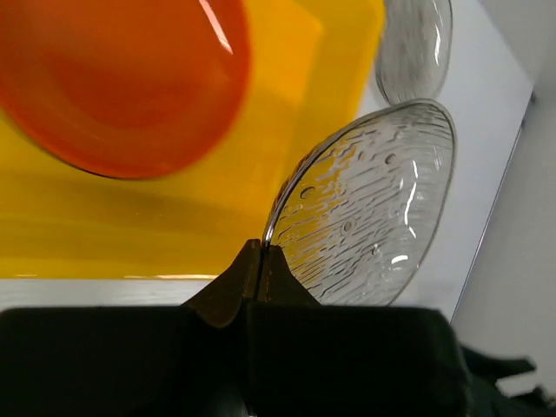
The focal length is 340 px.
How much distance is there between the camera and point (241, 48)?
22.8 cm

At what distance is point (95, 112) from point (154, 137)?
35 millimetres

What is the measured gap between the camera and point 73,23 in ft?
0.588

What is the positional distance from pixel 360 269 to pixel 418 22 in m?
0.341

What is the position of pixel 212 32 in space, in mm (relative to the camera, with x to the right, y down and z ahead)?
(-43, -117, 221)

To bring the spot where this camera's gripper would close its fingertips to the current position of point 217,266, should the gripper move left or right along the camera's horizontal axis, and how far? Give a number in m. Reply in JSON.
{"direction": "left", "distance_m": 0.037}

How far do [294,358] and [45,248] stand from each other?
0.209 m

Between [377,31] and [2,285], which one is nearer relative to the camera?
[2,285]

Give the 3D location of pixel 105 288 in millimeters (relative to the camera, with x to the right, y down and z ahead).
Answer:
(-131, 59, 258)

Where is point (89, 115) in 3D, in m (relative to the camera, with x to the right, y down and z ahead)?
(-0.106, -0.054, 0.189)

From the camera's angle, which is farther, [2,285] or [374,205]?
[2,285]

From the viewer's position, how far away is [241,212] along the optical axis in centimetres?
31.6

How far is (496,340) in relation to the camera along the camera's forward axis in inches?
29.84

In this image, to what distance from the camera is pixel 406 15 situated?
37.8 cm

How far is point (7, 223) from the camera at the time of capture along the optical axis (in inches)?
8.21

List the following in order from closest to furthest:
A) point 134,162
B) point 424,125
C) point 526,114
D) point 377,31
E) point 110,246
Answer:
point 424,125
point 134,162
point 110,246
point 377,31
point 526,114

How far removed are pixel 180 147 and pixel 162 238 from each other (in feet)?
0.281

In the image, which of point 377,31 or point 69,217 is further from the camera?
point 377,31

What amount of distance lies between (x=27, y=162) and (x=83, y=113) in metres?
0.055

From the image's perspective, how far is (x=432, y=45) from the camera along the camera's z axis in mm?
415

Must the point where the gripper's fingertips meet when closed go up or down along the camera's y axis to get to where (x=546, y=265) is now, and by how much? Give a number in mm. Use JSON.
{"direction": "down", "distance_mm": 96}

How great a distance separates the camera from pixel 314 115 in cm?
31.1

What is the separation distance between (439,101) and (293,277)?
1.530 ft

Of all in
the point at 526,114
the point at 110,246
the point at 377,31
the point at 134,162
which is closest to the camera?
the point at 134,162

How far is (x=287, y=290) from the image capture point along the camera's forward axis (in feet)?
0.298

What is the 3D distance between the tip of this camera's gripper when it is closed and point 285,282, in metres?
0.053

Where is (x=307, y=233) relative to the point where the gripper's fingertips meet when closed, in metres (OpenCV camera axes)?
(0.020, -0.006, 0.014)
